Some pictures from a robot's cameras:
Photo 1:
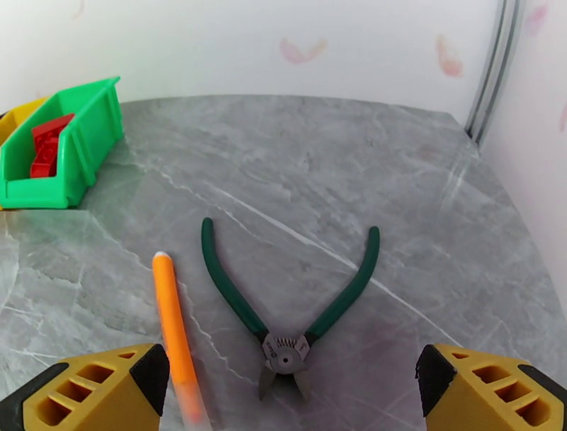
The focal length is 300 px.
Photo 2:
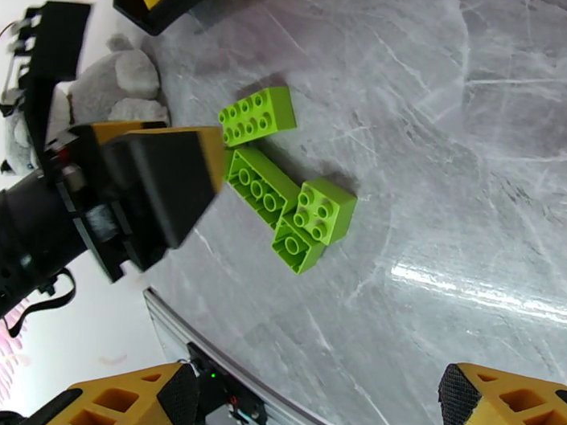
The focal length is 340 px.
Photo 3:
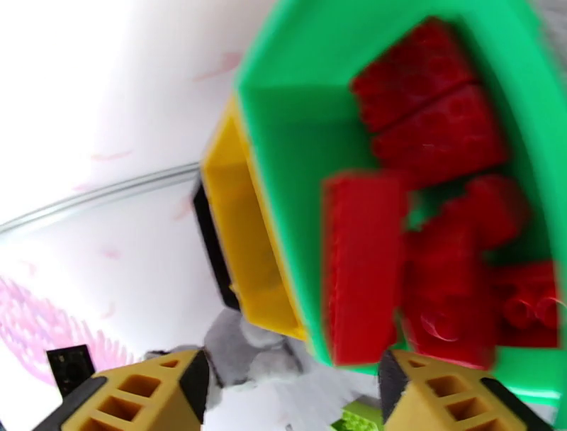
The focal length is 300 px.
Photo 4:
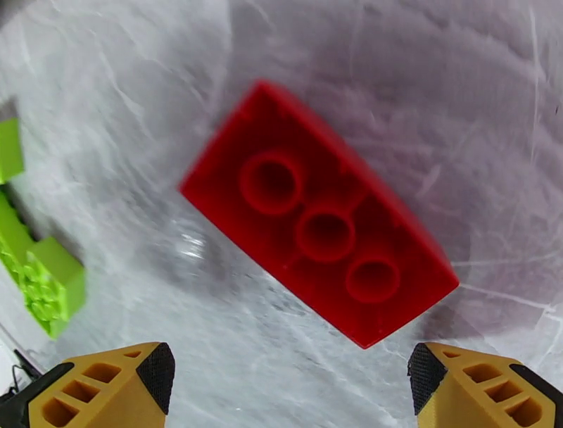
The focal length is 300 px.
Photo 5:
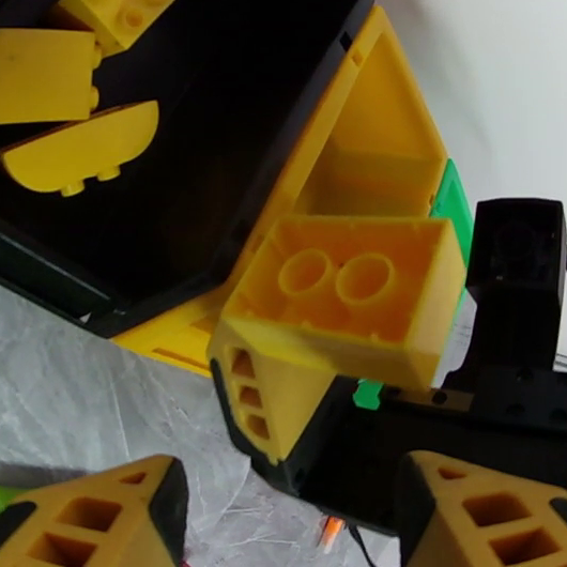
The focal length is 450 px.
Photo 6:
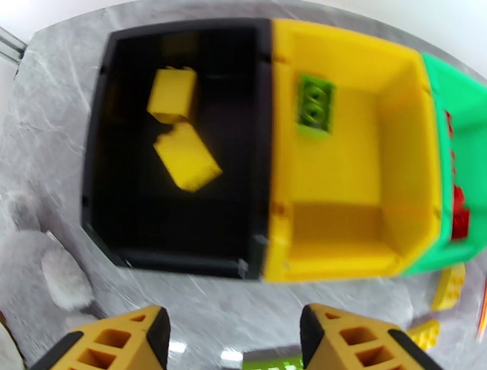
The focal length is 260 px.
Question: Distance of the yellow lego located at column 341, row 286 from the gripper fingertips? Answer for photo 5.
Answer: 4.2 centimetres

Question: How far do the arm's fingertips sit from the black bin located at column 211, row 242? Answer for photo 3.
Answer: 27.8 centimetres

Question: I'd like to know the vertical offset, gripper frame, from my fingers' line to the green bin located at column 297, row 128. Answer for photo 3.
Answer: up by 5.9 centimetres

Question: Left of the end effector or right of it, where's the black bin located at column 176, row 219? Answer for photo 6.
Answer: left

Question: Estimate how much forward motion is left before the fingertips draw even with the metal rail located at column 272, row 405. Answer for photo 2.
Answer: 18.0 centimetres

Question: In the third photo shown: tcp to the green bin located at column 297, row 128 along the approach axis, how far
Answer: 8.1 centimetres

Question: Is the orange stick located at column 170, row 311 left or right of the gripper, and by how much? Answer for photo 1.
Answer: left by 7.9 centimetres

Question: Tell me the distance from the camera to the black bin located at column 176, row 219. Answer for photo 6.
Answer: 21.5 centimetres

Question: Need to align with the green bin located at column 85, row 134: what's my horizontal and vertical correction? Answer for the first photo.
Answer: left by 21.4 centimetres, up by 4.9 centimetres

